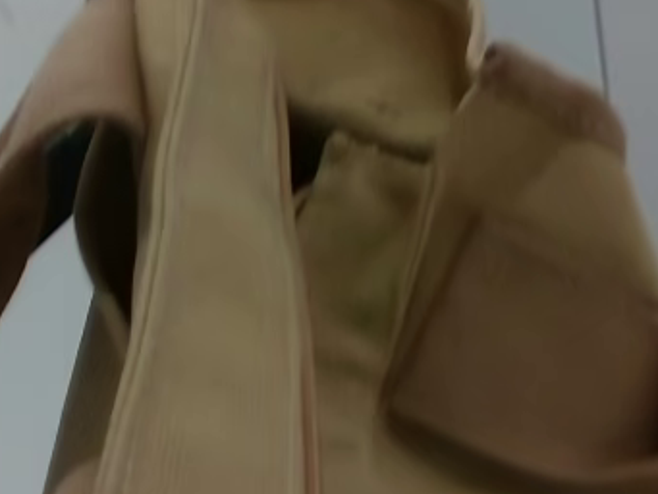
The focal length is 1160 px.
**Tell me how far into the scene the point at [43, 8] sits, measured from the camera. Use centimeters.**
90 centimeters

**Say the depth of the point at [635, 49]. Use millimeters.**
704 millimeters

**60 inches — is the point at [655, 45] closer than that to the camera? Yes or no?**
yes

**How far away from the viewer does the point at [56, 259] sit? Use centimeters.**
90 centimeters

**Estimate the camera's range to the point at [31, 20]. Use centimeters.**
89 centimeters

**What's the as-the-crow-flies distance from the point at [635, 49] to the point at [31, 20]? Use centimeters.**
45 centimeters

